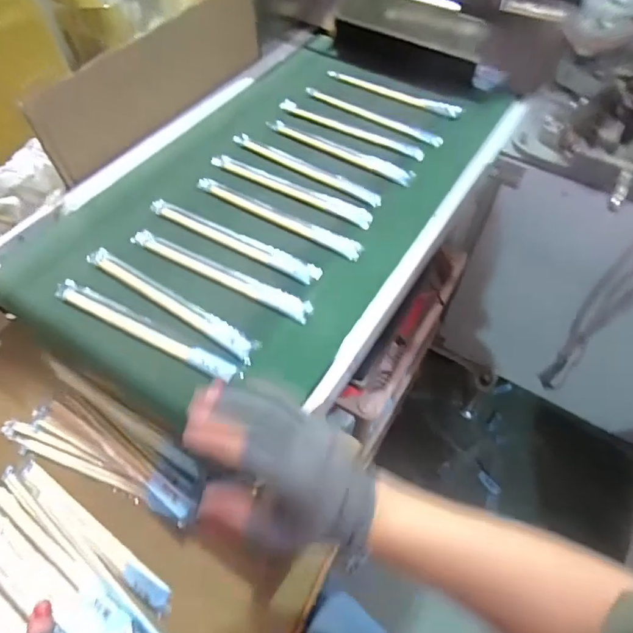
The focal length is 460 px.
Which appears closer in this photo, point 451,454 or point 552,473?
point 451,454

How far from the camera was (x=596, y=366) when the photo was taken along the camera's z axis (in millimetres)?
1028

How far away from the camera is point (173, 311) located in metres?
0.479

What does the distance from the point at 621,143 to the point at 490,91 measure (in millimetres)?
225

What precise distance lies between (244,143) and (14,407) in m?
0.454

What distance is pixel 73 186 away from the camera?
594 mm

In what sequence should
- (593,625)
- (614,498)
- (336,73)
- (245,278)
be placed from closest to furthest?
1. (593,625)
2. (245,278)
3. (336,73)
4. (614,498)

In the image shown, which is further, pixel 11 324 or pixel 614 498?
pixel 614 498

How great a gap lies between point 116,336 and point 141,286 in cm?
6.2

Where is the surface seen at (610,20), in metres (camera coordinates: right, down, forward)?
(0.386, -0.388, 0.606)

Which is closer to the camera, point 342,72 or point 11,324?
point 11,324

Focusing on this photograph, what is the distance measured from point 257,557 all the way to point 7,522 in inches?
9.85

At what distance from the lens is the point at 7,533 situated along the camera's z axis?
452mm

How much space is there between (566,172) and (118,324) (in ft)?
1.953

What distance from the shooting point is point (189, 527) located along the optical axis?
18.04 inches

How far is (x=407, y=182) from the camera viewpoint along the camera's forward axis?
0.603m

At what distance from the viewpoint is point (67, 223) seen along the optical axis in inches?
22.04

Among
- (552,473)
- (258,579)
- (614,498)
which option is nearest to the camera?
(258,579)

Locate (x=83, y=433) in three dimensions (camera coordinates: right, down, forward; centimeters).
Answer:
(-25.4, 12.8, 50.5)

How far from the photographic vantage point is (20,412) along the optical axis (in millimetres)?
581

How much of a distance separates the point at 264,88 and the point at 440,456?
2.620 feet

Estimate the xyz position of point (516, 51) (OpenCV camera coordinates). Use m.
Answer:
(0.324, -0.429, 0.748)

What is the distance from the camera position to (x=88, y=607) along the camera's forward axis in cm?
41.9
